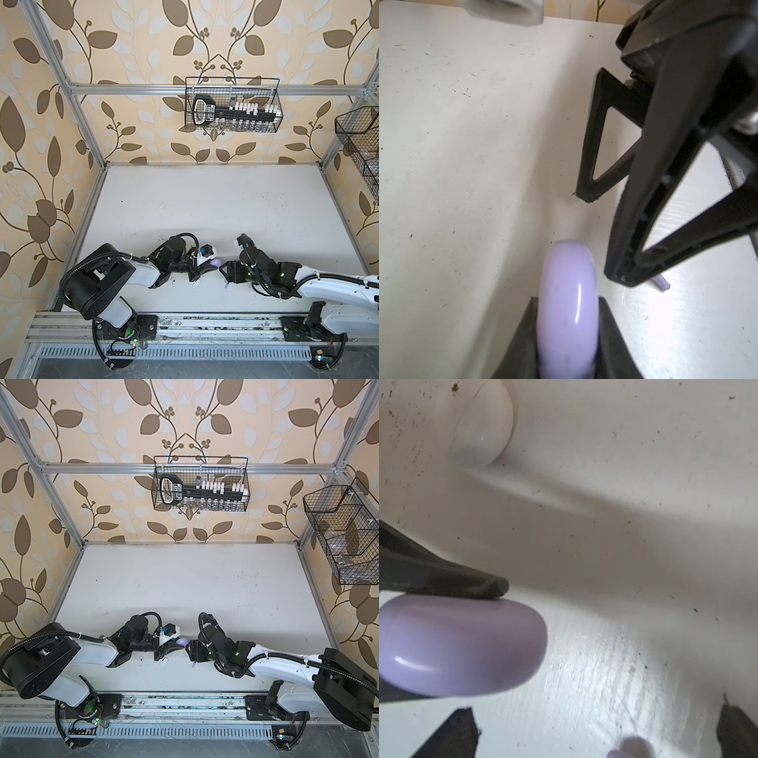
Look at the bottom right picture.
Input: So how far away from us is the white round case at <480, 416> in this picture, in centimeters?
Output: 17.1 centimeters
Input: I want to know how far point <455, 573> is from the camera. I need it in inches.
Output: 4.3 inches
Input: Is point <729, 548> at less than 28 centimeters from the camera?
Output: Yes
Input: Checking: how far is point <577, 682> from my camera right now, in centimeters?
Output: 16.1 centimeters
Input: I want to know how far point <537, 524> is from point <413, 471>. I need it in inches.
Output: 4.4 inches
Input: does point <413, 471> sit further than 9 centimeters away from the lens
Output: Yes
